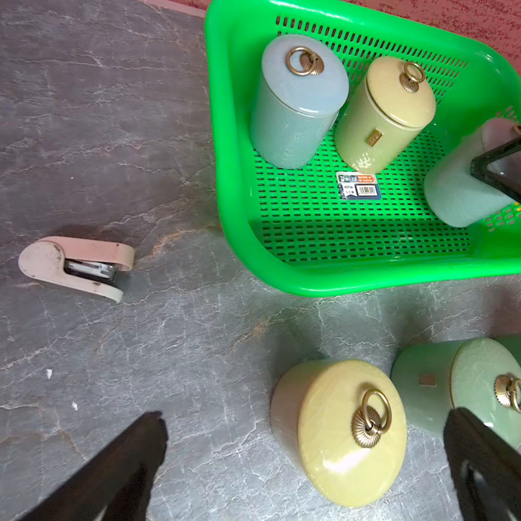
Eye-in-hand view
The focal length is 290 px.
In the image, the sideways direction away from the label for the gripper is left.
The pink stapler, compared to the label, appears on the left side in the image.
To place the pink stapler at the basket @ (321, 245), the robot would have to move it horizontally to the right in the image.
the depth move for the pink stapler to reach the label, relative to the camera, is farther
